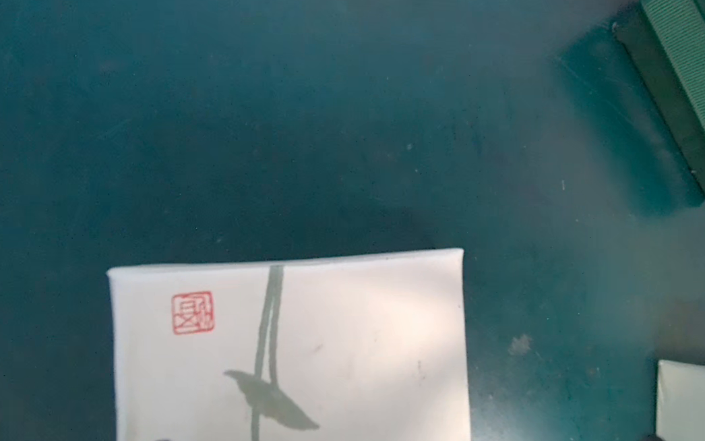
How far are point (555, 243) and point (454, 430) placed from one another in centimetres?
7.0

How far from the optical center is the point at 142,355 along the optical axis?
10.9 centimetres

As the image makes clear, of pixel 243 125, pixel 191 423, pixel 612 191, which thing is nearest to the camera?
pixel 191 423

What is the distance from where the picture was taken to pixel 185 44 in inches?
5.22

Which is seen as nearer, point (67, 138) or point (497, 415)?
point (67, 138)

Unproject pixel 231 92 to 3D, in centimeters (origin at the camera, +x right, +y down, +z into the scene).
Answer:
(-3.4, -3.5, 13.5)

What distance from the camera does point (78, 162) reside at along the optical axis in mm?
128

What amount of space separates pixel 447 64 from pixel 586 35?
6.0 cm

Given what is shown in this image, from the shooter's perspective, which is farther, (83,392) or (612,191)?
(612,191)

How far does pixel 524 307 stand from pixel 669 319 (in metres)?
0.064

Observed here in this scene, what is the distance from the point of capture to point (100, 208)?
0.422ft

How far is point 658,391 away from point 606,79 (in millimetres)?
111

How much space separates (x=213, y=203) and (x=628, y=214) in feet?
0.477

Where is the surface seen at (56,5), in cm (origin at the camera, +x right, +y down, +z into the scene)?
(-7.8, -5.4, 12.7)

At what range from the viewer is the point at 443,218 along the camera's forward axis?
0.146 m

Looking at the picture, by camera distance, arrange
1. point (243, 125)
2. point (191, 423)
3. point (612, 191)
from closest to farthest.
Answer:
point (191, 423) < point (243, 125) < point (612, 191)

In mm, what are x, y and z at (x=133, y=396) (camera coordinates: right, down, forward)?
(-46, 35, 108)

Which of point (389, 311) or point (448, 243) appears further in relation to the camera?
point (448, 243)

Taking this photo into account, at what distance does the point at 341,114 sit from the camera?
0.461 feet

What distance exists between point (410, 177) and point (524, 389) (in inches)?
3.03

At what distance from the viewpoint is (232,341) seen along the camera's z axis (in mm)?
112

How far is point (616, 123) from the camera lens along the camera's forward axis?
0.160 metres

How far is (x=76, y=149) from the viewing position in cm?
12.8
